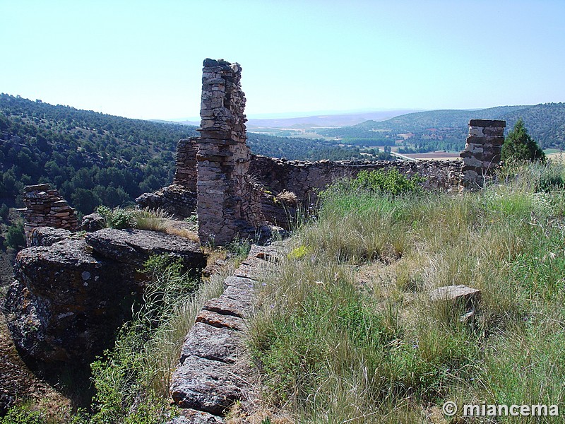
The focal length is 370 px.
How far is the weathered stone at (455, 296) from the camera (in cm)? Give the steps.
Endpoints: (431, 291), (479, 299)
Actual size ≈ 36.4 cm
Size in pixels = sqrt((479 - 431)^2 + (299 - 291)^2) = 49 px
Distance = focal length * actual size / size in pixels = 370 * 36.4 / 49 = 274.9 cm
